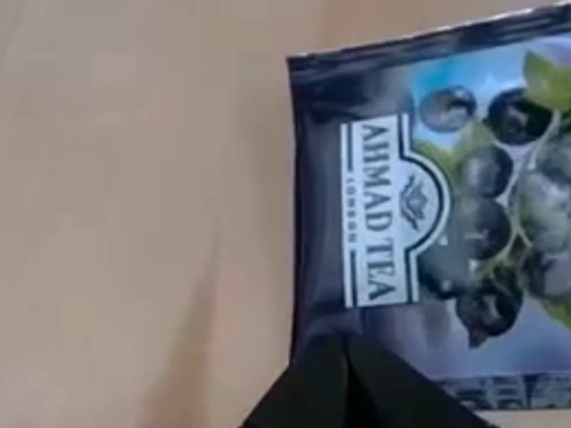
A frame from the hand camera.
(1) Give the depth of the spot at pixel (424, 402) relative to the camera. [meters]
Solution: About 0.078 meters
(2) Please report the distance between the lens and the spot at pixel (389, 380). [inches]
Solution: About 3.4 inches
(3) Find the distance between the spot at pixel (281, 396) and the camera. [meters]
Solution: About 0.081 meters
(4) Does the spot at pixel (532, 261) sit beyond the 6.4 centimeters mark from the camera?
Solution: Yes
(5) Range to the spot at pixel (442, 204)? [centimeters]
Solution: About 13.4 centimeters
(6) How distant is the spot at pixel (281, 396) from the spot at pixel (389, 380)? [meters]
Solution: About 0.014 meters
